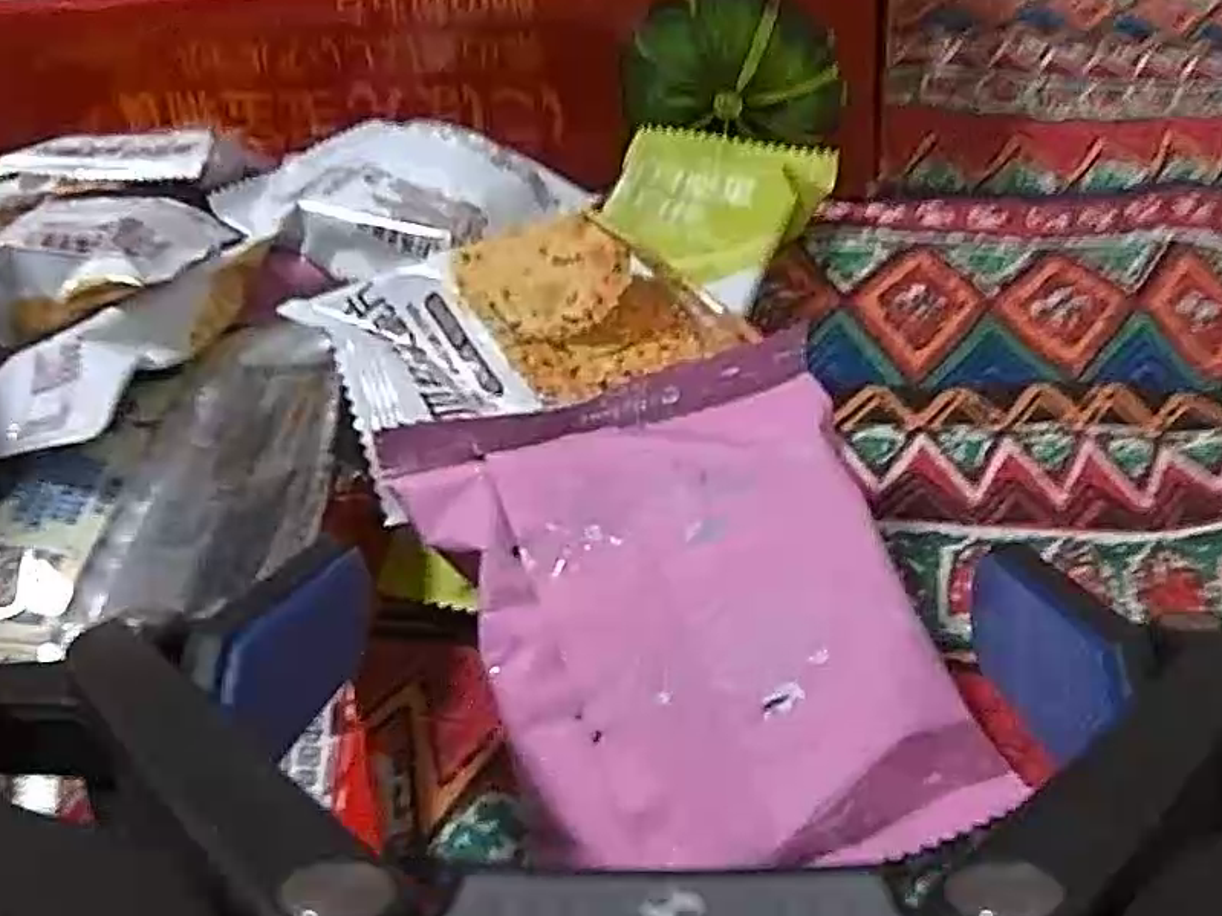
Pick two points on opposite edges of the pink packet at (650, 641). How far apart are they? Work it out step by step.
Real size ≈ 6.2 cm
Opposite edges: (498, 715), (878, 533)
Apparent size = √((878 − 498)² + (715 − 533)²) = 421 px
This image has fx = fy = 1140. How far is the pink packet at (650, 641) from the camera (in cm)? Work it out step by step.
Depth = focal length × real size / apparent size = 1140 × 6.2 / 421 = 16.8 cm
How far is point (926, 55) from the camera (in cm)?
38.6
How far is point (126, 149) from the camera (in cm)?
27.2
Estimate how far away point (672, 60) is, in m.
0.286
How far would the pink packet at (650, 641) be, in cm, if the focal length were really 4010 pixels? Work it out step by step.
Depth = focal length × real size / apparent size = 4010 × 6.2 / 421 = 59.1 cm
